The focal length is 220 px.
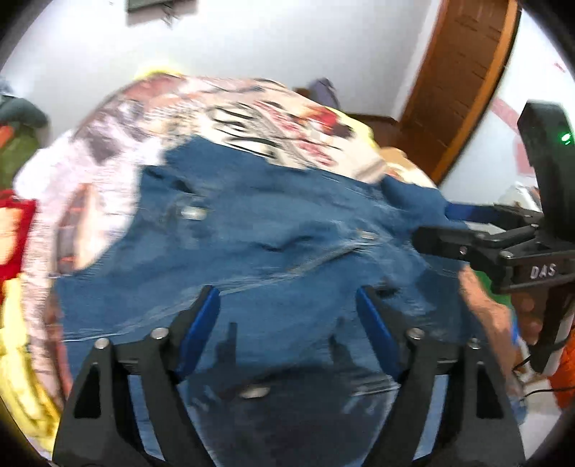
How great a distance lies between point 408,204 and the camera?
28.8 cm

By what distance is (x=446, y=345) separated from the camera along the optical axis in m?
0.06

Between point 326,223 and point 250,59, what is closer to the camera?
point 326,223

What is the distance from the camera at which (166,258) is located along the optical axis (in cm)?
22.2

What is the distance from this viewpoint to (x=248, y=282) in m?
0.22

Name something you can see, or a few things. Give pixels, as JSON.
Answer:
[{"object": "wooden door", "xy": [459, 75]}]

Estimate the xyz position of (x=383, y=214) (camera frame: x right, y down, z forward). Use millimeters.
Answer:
(134, -24, 291)

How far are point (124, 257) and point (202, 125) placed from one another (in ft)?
0.85

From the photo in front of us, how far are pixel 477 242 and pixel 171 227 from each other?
0.29 meters

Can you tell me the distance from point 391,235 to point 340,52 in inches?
63.71

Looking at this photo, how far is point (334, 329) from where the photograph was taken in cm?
18.7

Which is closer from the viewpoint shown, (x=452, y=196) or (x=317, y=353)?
(x=317, y=353)

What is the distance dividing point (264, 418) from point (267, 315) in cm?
9.9

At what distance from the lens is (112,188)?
27.7 cm

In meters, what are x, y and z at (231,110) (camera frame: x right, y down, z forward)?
(-0.109, -0.232, 0.371)

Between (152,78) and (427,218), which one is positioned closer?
(427,218)

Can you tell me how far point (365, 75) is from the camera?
4.657 feet

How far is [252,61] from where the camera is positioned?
1086 mm
